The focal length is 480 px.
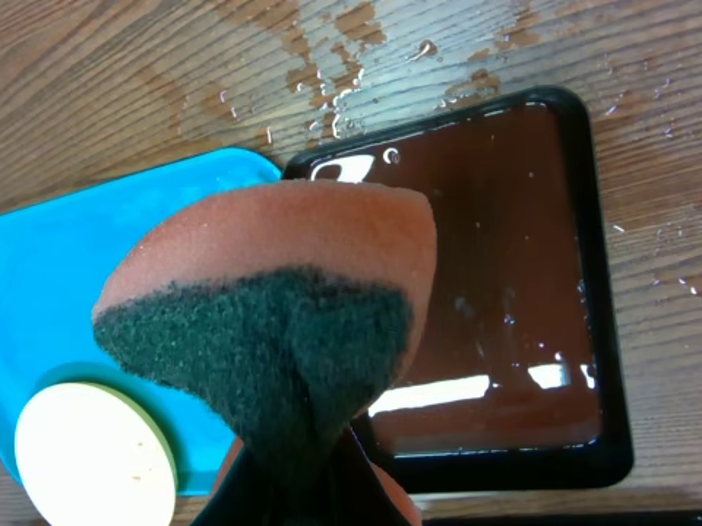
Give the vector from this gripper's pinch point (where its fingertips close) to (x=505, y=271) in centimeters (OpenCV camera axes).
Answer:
(11.8, -2.9, 25.2)

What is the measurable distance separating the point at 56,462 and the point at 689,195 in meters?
0.593

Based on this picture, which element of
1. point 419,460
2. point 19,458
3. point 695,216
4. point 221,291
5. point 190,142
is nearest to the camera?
point 221,291

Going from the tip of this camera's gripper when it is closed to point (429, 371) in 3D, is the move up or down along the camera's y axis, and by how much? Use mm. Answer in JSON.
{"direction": "down", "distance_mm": 51}

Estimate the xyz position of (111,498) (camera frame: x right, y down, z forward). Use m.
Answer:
(-0.247, 0.245, 0.465)

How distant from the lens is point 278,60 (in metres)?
0.332

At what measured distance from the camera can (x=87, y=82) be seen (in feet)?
1.179

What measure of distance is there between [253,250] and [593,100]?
30.4 centimetres

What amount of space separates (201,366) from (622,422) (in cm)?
37.8

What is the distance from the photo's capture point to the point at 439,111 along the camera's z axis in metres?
0.325

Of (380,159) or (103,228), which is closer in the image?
(380,159)

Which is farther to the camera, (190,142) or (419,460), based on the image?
(419,460)

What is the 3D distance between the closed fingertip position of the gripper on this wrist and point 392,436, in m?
0.330

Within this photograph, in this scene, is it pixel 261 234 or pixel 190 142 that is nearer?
pixel 261 234

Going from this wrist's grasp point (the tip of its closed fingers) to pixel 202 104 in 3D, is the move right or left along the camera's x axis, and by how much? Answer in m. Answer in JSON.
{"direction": "left", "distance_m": 0.103}

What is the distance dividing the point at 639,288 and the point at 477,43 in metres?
0.196

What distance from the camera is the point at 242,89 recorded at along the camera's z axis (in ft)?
1.121

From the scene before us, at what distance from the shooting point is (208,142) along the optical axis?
35.8 centimetres

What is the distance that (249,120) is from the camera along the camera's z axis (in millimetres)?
348

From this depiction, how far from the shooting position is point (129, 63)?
1.146 ft

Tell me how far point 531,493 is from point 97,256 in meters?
0.412

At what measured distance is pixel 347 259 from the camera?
0.074 m

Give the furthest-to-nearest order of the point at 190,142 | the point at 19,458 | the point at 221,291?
1. the point at 19,458
2. the point at 190,142
3. the point at 221,291

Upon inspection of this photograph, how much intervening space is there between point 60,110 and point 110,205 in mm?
88

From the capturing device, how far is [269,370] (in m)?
0.069

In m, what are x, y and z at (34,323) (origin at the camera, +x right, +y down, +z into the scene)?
(-0.312, 0.060, 0.436)

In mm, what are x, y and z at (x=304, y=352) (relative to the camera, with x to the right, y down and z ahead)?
(-7, 13, 70)
